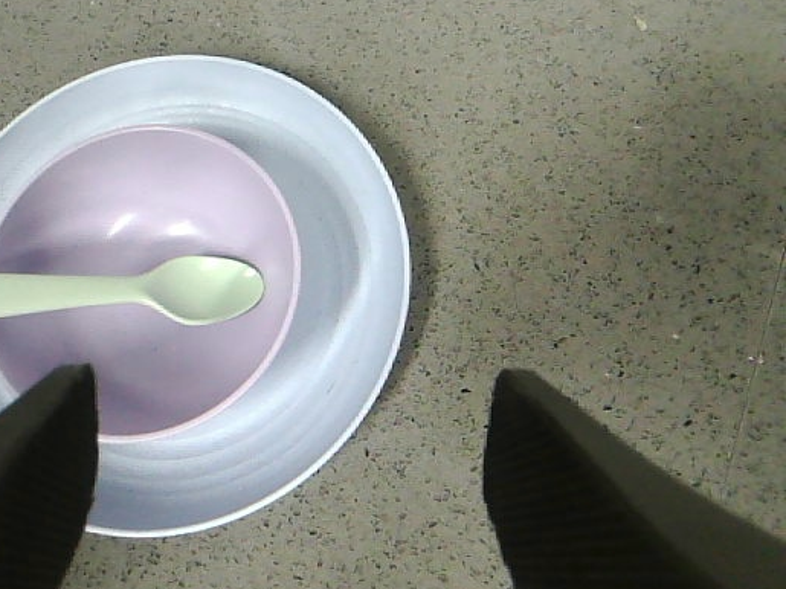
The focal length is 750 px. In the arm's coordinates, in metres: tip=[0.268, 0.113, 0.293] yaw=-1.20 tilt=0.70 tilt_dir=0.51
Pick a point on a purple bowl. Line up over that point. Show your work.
Purple bowl: pixel (147, 196)
Where the gripper would land: (345, 461)
Gap right in the picture ~ -0.091 m
Gap up in the picture ~ 0.118 m
Picture right, in the arm's axes = (cos(yaw), sin(yaw)) = (cos(-1.20), sin(-1.20)) = (0.362, -0.932)
Picture up, in the arm's axes = (-sin(yaw), cos(yaw)) = (0.932, 0.362)
Move = gap right * picture right + gap up * picture up = -0.091 * (0.362, -0.932) + 0.118 * (0.932, 0.362) = (0.077, 0.128) m
Target = tip + move = (0.268, 0.113) + (0.077, 0.128) = (0.345, 0.241) m
Length of the move = sqrt(0.077**2 + 0.128**2) = 0.149 m
Lined up before moving (within 0.02 m)? 0.149 >= 0.02, so no
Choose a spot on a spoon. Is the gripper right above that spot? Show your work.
Spoon: pixel (197, 289)
Where the gripper would land: (345, 461)
Gap right in the picture ~ -0.064 m
Gap up in the picture ~ 0.072 m
Picture right, in the arm's axes = (cos(yaw), sin(yaw)) = (cos(-1.20), sin(-1.20)) = (0.362, -0.932)
Picture up, in the arm's axes = (-sin(yaw), cos(yaw)) = (0.932, 0.362)
Move = gap right * picture right + gap up * picture up = -0.064 * (0.362, -0.932) + 0.072 * (0.932, 0.362) = (0.044, 0.086) m
Target = tip + move = (0.268, 0.113) + (0.044, 0.086) = (0.312, 0.199) m
Length of the move = sqrt(0.044**2 + 0.086**2) = 0.097 m
Lined up (within 0.02 m)? 0.097 >= 0.02, so no
